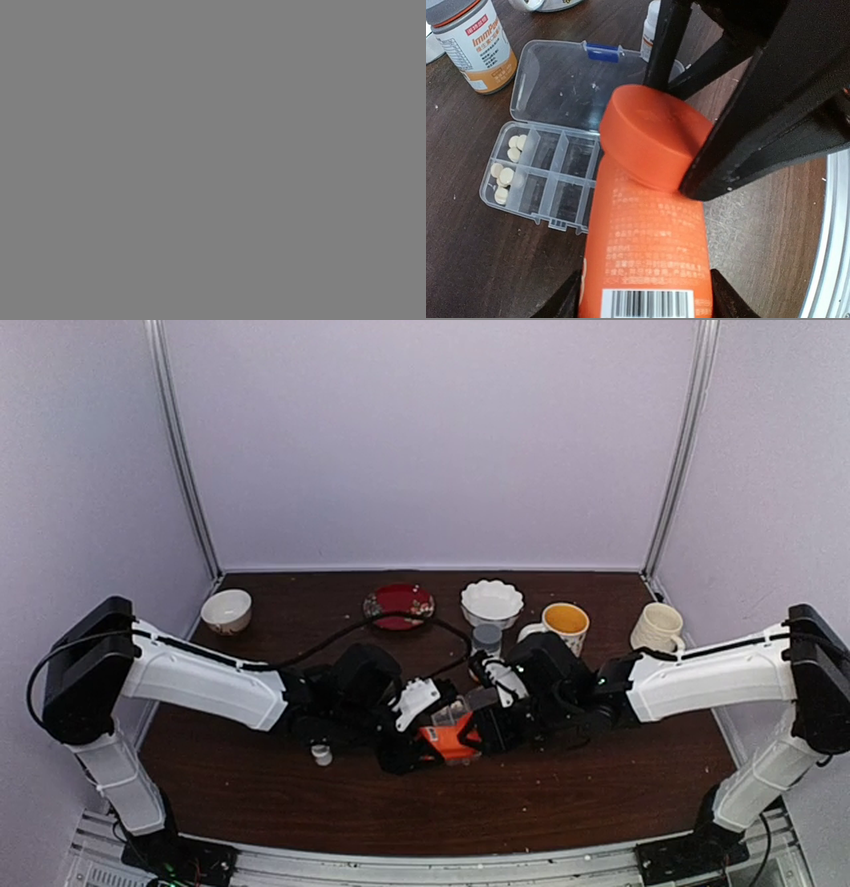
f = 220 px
1. Determine whether the orange label @ (478, 42) is positioned at a distance of less than 10 centimeters from the camera. True or false?
false
2. Determine whether the orange bottle @ (647, 240) is positioned at a distance of less than 4 centimeters from the camera. True or false?
false
3. Determine whether the spot at (591, 221) is positioned at a distance of less than 4 centimeters from the camera. True or false?
false
4. Determine whether the spot at (693, 50) is positioned at a distance of less than 13 centimeters from the camera. True or false?
false
5. Determine whether the spot at (591, 190) is positioned at a distance of less than 30 centimeters from the camera. True or false?
true
